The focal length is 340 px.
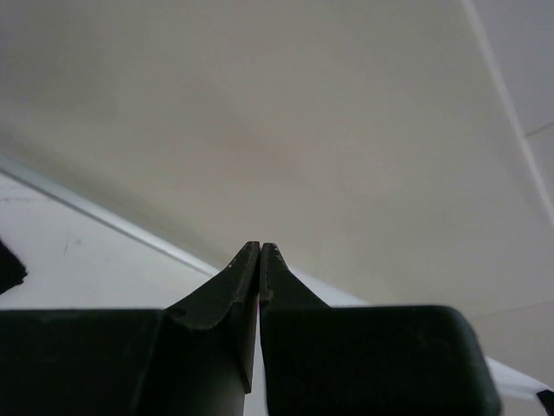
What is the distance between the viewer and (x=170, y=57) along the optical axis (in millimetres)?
345

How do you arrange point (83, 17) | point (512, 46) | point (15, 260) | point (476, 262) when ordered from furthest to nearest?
1. point (476, 262)
2. point (15, 260)
3. point (512, 46)
4. point (83, 17)

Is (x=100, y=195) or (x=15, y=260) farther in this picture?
(x=100, y=195)

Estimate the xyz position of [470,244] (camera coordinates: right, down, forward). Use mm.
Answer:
(352, 56, 589)

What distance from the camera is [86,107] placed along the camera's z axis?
1.294ft

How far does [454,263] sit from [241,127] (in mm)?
490

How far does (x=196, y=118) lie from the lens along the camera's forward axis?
1.318 feet

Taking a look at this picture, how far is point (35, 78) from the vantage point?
1.210ft

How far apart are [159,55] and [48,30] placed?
10.8 cm

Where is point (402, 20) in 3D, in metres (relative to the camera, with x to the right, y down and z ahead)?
(0.123, -0.179, 0.311)

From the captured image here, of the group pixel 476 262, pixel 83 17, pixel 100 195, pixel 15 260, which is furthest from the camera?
pixel 476 262

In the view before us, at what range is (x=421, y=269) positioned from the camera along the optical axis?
0.662 m

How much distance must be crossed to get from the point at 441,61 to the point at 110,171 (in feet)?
1.427

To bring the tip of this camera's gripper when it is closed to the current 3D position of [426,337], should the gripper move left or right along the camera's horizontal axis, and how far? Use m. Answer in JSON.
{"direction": "right", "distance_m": 0.020}

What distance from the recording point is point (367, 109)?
38.4 cm

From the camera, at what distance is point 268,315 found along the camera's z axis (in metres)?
0.035

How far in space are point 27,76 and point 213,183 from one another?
9.68 inches

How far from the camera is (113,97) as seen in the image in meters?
0.383

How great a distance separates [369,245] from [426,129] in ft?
0.830

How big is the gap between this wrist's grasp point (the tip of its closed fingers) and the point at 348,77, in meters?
0.275

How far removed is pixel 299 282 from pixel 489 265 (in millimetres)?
689

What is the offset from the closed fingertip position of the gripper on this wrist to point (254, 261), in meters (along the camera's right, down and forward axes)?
(-0.001, 0.000, -0.031)

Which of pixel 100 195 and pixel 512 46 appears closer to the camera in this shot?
pixel 512 46

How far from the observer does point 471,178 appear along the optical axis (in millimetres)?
464

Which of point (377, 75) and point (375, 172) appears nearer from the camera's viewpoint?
point (377, 75)

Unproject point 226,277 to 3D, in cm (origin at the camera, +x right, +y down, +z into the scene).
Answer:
(-1.3, 1.9, 10.1)

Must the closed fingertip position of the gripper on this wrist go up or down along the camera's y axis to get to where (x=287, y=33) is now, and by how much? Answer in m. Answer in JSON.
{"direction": "up", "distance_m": 0.189}
